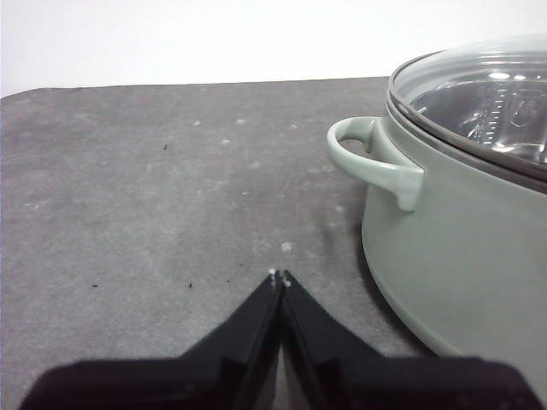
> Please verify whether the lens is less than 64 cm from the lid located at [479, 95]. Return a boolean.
True
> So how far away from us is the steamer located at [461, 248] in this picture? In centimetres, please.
18.1 cm
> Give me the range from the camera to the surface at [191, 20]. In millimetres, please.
682 mm
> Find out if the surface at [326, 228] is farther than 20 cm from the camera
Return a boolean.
True
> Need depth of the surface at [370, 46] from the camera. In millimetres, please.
724 mm
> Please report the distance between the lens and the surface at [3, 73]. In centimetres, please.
71.1 cm
